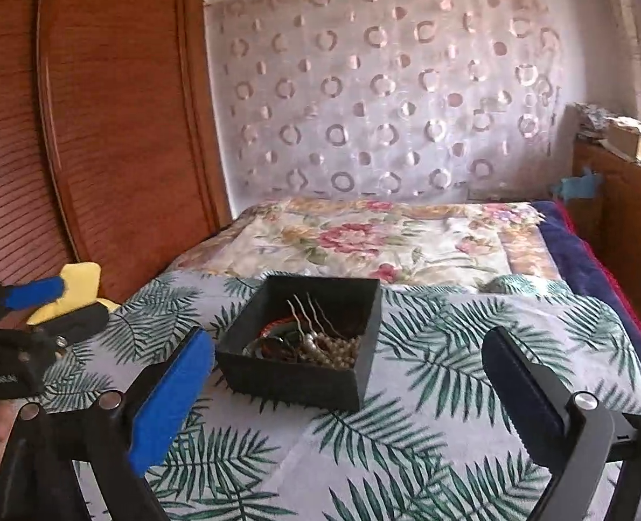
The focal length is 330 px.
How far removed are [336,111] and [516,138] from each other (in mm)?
1170

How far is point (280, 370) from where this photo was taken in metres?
0.255

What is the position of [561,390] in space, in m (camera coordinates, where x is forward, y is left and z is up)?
(0.063, -0.059, -0.034)

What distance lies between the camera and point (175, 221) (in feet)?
4.138

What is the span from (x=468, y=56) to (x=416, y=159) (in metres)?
0.761

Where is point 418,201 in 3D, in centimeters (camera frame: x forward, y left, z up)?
(211.6, -64.7, 39.1)

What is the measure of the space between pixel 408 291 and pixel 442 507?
27.0 cm

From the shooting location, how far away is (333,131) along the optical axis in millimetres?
2053

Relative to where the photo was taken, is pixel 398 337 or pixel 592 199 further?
pixel 592 199

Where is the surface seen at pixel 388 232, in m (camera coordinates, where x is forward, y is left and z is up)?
(1.253, -0.259, 0.107)

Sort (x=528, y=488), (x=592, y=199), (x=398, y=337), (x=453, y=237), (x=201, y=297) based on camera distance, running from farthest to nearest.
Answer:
(x=592, y=199)
(x=453, y=237)
(x=201, y=297)
(x=398, y=337)
(x=528, y=488)

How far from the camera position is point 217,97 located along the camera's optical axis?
214.1 cm

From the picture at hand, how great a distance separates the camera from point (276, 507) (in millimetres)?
188

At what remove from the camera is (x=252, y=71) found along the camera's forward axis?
1993 mm

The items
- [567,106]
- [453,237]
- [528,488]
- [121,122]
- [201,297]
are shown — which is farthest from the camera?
[567,106]

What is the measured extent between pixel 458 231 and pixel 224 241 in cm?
89.3

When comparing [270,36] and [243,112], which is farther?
[243,112]

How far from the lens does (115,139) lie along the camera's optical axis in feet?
2.965

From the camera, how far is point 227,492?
7.89 inches

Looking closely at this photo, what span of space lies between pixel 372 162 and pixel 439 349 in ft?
6.338

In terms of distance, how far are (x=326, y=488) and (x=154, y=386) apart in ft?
0.606

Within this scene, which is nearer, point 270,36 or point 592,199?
point 592,199

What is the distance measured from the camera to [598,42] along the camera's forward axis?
46.65 inches
